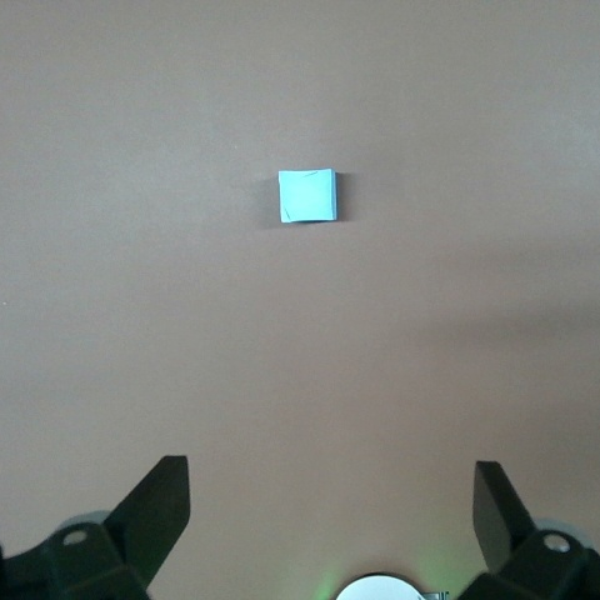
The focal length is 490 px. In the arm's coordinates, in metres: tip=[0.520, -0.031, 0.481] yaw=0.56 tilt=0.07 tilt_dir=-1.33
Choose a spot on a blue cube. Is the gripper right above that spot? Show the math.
Blue cube: at (305, 195)
Where the gripper would land: (363, 295)
Error right in the picture ≈ -0.064 m
Error up in the picture ≈ 0.126 m
Picture right, in the arm's axes = (cos(yaw), sin(yaw)) = (cos(0.56), sin(0.56)) = (0.847, 0.531)
Picture up, in the arm's axes = (-sin(yaw), cos(yaw)) = (-0.531, 0.847)
Move = error right · picture right + error up · picture up = -0.064 · (0.847, 0.531) + 0.126 · (-0.531, 0.847) = (-0.121, 0.073) m
Goal = tip + move = (0.520, -0.031) + (-0.121, 0.073) = (0.399, 0.042) m
Length of the move = √((-0.121)² + 0.073²) = 0.141 m
Lined up (within 0.02 m)? 0.141 ≥ 0.02, so no
